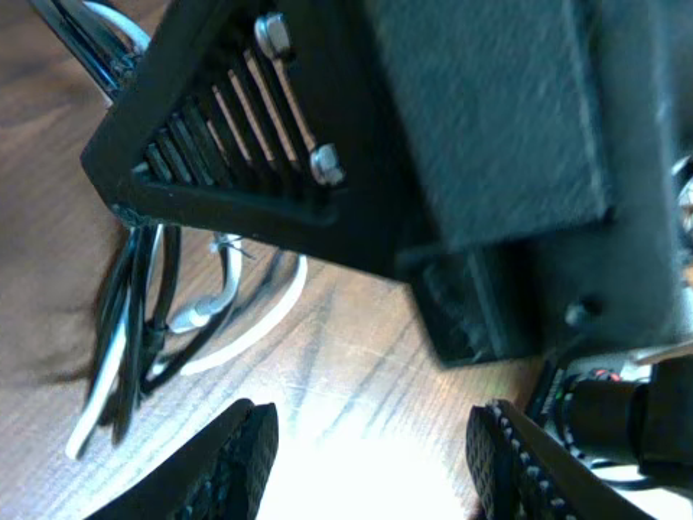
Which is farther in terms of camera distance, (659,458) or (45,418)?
(659,458)

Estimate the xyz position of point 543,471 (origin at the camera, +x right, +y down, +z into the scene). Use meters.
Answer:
(0.029, 0.031, 0.066)

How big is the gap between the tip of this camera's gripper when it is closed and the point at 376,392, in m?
0.239

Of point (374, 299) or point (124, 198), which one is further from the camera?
point (374, 299)

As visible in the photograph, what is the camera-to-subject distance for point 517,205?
4.5cm

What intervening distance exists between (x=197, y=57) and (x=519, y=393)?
392mm

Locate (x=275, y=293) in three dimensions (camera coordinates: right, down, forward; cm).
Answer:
(-4.5, 2.1, 30.1)

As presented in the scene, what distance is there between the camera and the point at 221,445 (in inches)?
3.00

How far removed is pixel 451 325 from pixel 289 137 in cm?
4.2

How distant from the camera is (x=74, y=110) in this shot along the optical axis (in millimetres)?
260

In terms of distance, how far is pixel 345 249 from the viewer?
0.082 meters

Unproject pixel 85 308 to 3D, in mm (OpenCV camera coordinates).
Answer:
(-134, 25, 248)

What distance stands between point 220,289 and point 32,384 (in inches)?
3.97

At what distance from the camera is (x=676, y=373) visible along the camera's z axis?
0.298 metres

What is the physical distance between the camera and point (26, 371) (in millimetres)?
231

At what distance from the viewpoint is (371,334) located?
33.2cm

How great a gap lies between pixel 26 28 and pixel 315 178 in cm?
26.4

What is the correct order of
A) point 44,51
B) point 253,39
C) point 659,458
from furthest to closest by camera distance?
point 659,458 > point 44,51 > point 253,39

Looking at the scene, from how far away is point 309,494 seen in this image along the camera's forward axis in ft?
0.955

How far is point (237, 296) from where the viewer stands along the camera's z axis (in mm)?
288

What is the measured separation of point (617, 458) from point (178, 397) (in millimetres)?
311

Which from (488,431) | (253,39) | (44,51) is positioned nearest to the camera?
(253,39)

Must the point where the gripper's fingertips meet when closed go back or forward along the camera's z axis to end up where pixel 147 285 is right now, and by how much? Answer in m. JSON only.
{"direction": "forward", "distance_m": 0.170}

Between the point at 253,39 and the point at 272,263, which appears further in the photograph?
the point at 272,263

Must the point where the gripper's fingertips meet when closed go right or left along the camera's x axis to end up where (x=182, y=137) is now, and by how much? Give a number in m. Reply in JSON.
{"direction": "left", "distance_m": 0.036}

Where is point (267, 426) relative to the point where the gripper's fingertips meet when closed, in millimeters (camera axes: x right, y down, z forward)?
(-21, 1, 3)

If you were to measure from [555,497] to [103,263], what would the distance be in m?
0.250
